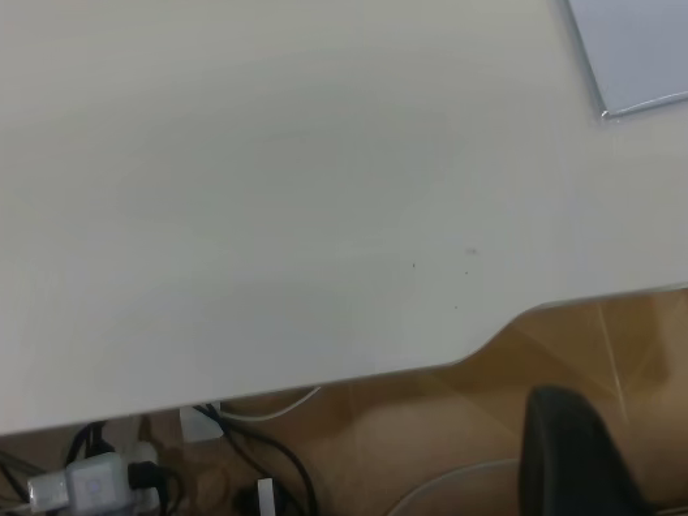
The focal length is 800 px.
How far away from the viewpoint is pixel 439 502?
3.779 ft

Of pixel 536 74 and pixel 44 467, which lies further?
pixel 44 467

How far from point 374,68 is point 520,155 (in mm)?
101

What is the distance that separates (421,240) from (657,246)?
5.20 inches

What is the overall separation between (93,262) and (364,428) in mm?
786

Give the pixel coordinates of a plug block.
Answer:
(103, 485)

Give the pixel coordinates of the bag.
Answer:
(663, 29)

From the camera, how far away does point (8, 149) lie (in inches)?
18.36

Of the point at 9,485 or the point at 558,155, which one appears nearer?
the point at 558,155

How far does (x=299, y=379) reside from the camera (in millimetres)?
437

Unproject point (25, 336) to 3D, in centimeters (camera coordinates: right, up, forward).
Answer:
(-17.5, -4.3, 44.3)

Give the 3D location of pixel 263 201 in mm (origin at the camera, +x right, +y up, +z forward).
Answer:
(-46, 33, 459)

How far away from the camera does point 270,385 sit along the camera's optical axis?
436 mm

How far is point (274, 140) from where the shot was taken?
467mm

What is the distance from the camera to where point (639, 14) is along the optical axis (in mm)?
482

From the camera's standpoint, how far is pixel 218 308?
44.6 cm

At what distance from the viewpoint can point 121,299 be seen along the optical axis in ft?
1.47

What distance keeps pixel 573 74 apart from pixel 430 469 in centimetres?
80.4
